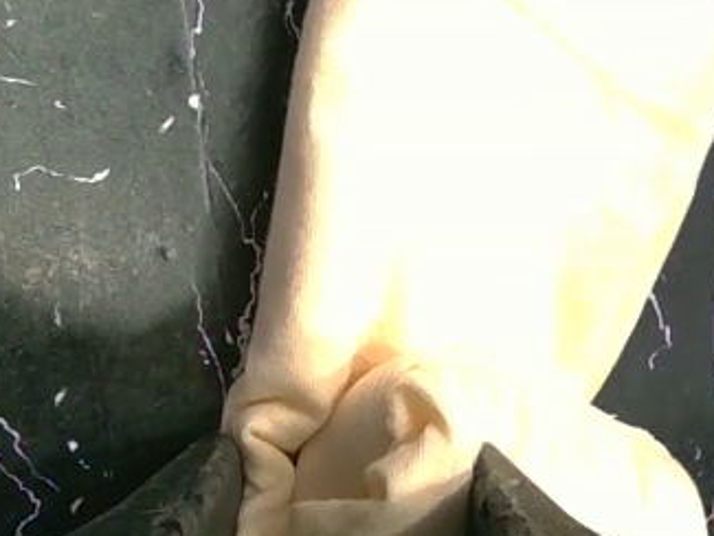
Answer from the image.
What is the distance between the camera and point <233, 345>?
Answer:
~14.7 cm.
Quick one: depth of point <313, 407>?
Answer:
~14.2 cm.
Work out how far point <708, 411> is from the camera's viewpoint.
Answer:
~26.3 cm.
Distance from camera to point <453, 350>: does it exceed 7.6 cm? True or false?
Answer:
True.
